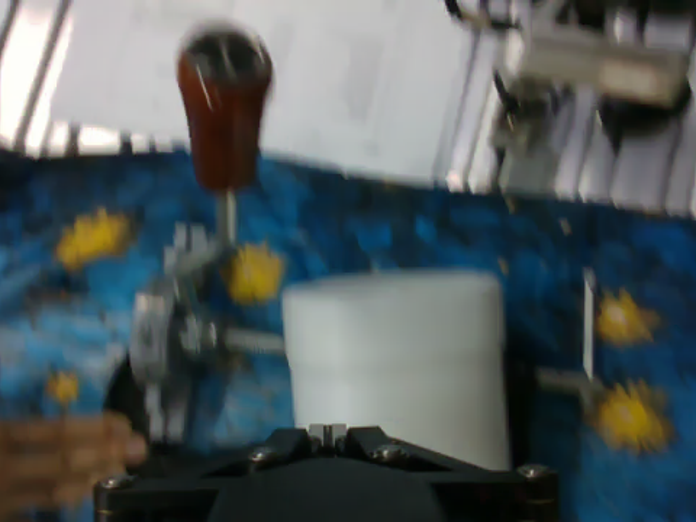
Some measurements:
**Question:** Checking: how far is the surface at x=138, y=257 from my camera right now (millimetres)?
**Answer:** 493 mm.

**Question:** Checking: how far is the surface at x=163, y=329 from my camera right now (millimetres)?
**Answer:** 439 mm.

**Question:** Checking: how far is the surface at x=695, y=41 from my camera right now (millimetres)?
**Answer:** 488 mm.

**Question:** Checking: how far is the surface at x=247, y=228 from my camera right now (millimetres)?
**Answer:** 492 mm.

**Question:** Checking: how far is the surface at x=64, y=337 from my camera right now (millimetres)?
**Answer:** 492 mm.

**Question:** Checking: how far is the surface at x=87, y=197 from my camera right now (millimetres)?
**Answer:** 495 mm.

